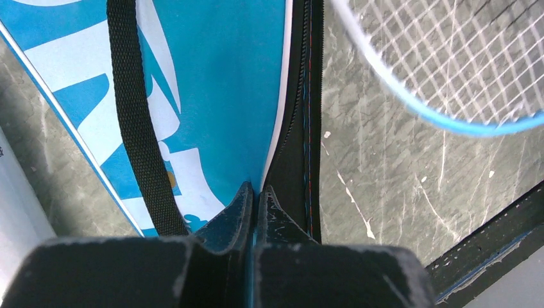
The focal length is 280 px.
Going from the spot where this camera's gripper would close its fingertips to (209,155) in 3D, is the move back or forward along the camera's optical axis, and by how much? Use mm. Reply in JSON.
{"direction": "forward", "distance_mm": 69}

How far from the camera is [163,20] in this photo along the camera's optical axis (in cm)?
18.4

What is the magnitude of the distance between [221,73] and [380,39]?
0.151 m

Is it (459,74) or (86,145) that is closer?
(86,145)

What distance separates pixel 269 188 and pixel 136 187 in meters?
0.139

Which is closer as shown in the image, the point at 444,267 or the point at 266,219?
the point at 266,219

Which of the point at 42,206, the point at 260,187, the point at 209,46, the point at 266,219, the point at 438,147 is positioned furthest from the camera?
the point at 438,147

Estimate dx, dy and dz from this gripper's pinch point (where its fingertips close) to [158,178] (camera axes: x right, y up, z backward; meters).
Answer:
(-0.083, -0.001, -0.069)

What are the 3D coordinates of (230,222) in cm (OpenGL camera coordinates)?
(-1.3, -2.2, -9.0)

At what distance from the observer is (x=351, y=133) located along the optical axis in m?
0.271

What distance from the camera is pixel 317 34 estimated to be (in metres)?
0.223

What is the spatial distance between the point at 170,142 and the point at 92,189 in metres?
0.077

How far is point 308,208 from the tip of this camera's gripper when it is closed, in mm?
142

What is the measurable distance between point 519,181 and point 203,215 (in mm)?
413

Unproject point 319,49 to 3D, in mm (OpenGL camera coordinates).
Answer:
(40, 87, -228)

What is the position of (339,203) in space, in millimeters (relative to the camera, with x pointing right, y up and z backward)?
(73, -51, -295)

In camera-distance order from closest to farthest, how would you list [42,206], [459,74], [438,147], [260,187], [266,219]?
[266,219]
[260,187]
[42,206]
[459,74]
[438,147]

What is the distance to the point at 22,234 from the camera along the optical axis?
0.186 meters

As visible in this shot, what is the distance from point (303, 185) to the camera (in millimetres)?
269

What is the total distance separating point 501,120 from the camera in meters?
0.321

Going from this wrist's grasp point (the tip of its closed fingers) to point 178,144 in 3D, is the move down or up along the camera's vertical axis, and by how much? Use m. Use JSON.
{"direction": "up", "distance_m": 0.026}

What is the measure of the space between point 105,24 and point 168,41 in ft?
0.135

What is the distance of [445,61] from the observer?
273 millimetres

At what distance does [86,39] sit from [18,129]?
0.267 ft

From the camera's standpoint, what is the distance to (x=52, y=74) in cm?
18.7

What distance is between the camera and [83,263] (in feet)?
0.106
